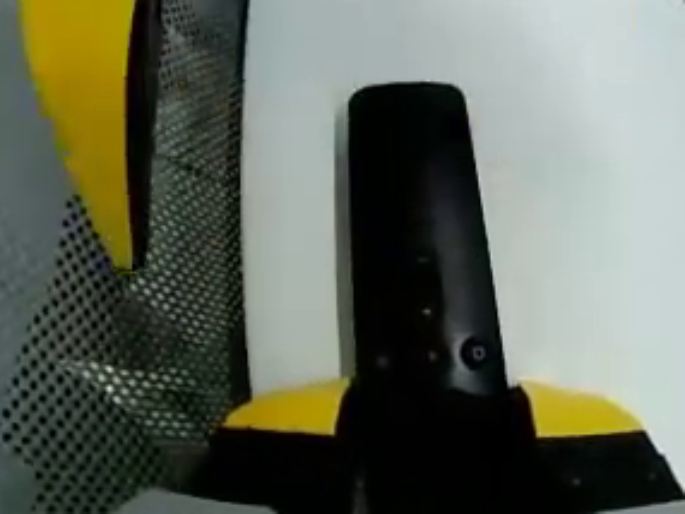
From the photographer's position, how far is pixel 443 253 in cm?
13.1

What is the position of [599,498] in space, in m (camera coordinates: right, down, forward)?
(0.038, 0.041, 0.067)

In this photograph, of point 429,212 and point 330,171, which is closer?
point 429,212

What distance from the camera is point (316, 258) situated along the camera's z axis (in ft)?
0.507

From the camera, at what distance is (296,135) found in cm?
17.1

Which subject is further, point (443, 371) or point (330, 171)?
point (330, 171)

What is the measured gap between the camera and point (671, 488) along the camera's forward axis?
0.064 m

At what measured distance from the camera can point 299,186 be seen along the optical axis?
0.164 m

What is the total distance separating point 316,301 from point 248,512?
86 mm

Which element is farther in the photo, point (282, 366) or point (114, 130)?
point (282, 366)

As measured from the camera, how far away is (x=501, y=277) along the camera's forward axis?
0.468ft

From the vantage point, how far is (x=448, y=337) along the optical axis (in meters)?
0.124

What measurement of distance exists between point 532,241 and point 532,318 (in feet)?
0.078

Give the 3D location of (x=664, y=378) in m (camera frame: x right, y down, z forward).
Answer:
(0.090, 0.040, 0.123)

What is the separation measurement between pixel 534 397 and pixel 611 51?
0.137 metres

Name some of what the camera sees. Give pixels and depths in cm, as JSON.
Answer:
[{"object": "remote control", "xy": [421, 303], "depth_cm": 12.8}]

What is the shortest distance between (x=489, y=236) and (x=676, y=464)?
0.091m

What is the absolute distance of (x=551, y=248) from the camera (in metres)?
0.142
